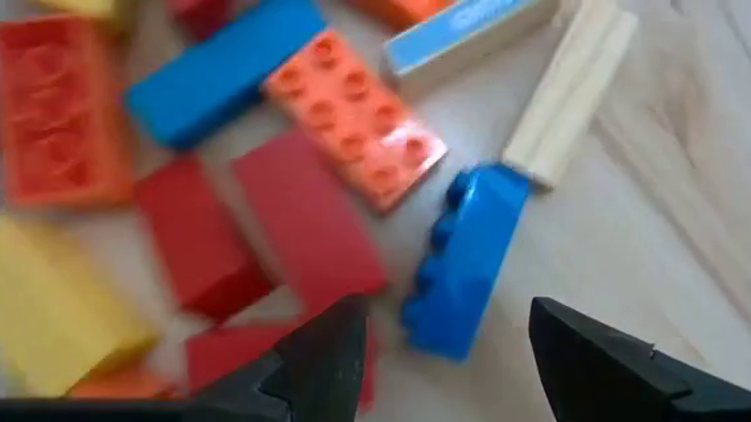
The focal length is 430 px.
Q1. Does the robot need to move its hand up or down, as its camera sees things, to point at the yellow block at 65,327?
A1. Down, in the image.

Q2. How far is the fingertip position from the orange brick at 382,145?
A2. Roughly 71 millimetres.

Q3. What's the distance from the claw tips to the blue block at 193,96?
A3. The gap is 125 millimetres.

Q4. For alignment with the yellow block at 65,327, what lateral step should the arm take?
A4. Roughly 122 millimetres to the left for the yellow block at 65,327.

Q5. Euclidean distance, fingertips → the red block at 214,272?
A5. Distance is 86 millimetres.

Q6. From the fingertips, how far forward (along the gripper axis) is the yellow block at 65,327?
A6. Looks like 21 millimetres.

